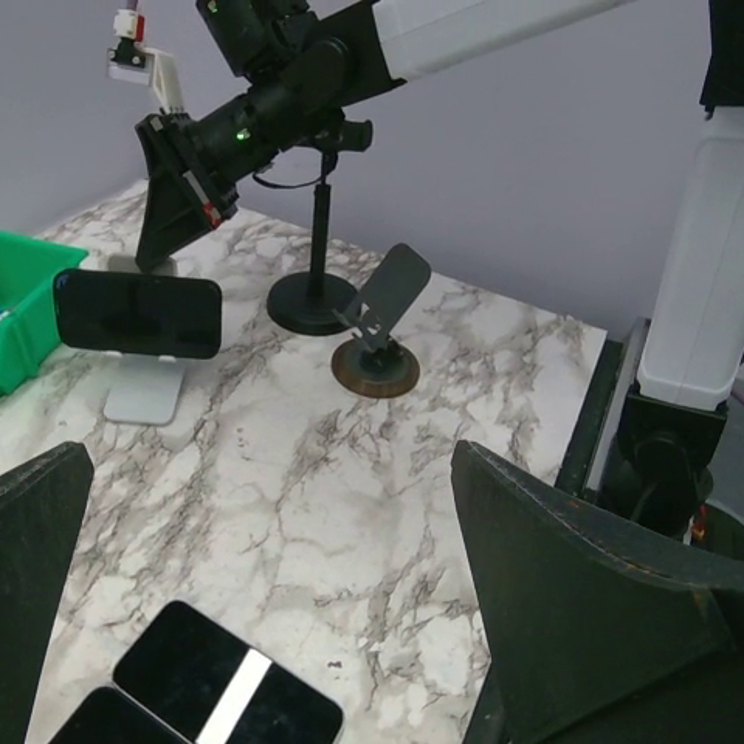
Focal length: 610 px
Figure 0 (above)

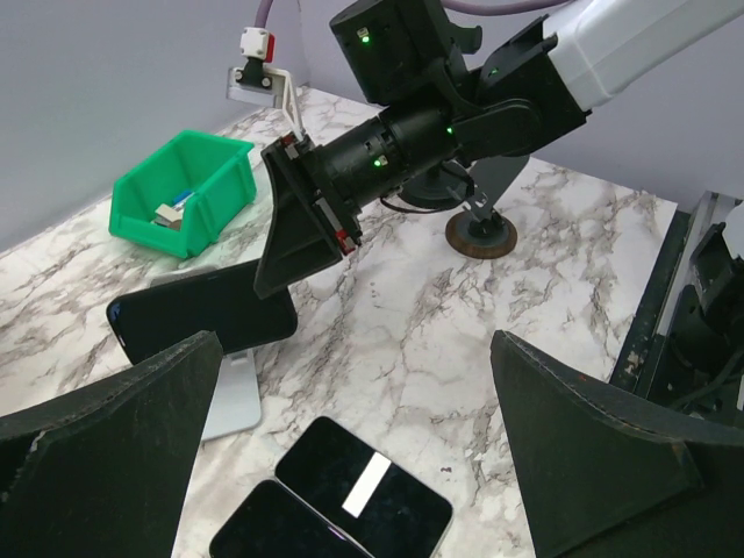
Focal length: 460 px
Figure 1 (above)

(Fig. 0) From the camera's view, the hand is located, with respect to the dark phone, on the right.
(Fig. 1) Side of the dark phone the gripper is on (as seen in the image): right
